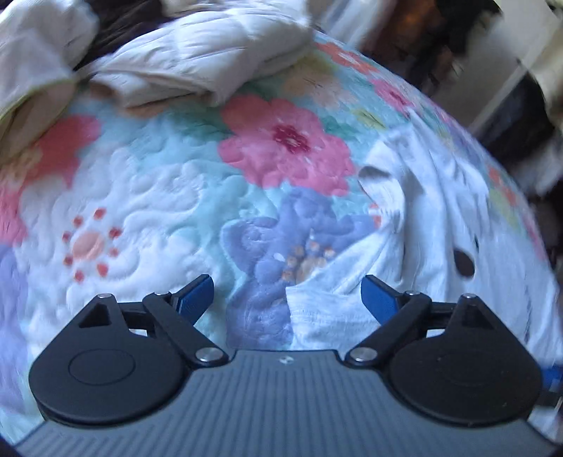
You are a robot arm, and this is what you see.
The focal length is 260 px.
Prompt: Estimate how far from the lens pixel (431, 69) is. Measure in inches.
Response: about 32.0 inches

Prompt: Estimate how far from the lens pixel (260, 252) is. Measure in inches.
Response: about 7.4 inches

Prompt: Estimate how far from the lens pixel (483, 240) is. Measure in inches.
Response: about 13.7 inches

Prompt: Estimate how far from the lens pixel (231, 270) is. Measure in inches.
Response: about 6.8 inches

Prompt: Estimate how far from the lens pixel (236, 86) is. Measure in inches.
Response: about 9.9 inches

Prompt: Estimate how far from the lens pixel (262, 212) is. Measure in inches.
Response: about 8.1 inches

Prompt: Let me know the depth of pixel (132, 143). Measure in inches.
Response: about 7.5 inches

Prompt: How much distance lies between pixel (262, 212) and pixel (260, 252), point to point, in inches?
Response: about 1.4 inches

